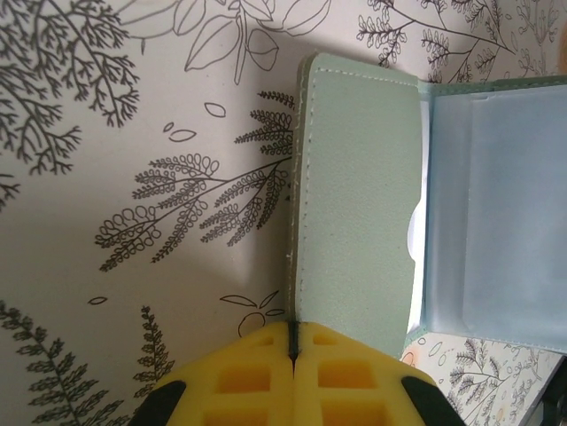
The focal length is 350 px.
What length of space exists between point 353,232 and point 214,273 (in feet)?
0.135

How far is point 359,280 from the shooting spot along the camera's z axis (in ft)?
0.345

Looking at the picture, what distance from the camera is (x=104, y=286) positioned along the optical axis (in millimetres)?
72

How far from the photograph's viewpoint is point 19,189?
0.061 m

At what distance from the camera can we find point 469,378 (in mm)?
192

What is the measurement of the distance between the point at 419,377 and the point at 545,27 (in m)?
0.217

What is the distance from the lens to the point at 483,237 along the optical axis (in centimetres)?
13.2

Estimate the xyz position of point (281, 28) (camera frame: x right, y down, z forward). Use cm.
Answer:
(-0.1, -4.8, 8.9)

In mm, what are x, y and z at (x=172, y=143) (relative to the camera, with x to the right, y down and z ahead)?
(-25, -16, 76)

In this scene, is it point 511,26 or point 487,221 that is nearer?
point 487,221

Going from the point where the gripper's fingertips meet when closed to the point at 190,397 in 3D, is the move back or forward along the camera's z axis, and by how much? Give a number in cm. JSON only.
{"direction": "back", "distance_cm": 3.6}

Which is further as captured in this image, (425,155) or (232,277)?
(425,155)

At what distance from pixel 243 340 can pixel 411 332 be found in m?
0.090

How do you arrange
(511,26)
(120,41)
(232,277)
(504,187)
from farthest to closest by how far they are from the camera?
(511,26) → (504,187) → (232,277) → (120,41)

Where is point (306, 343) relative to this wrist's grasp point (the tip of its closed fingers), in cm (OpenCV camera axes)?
(0.3, -0.6, -1.7)

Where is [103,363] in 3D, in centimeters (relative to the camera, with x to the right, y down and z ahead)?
(-4.0, 3.2, 7.4)

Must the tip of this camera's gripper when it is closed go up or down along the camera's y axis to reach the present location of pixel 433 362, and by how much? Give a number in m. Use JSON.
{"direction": "down", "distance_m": 0.037}

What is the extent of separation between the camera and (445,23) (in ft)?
0.433

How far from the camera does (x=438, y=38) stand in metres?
0.130

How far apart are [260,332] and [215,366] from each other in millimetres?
17

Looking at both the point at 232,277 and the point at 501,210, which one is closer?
the point at 232,277

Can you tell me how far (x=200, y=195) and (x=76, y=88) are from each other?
0.032 metres

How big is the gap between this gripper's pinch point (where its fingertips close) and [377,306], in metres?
0.035

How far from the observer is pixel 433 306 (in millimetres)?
143

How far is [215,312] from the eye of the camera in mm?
89

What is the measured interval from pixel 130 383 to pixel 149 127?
2.27 inches

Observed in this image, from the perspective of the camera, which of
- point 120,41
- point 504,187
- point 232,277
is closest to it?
point 120,41
